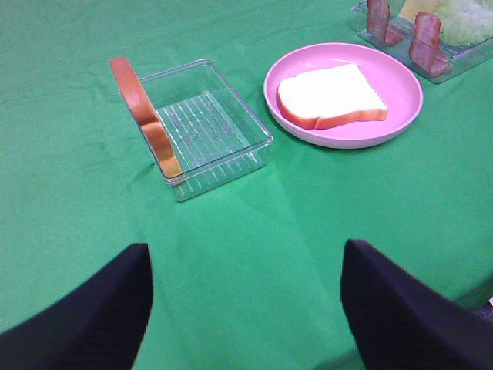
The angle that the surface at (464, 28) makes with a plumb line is 42°.
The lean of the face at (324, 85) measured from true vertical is 89°.
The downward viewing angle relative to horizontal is 52°.
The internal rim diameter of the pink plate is 19.9 cm.
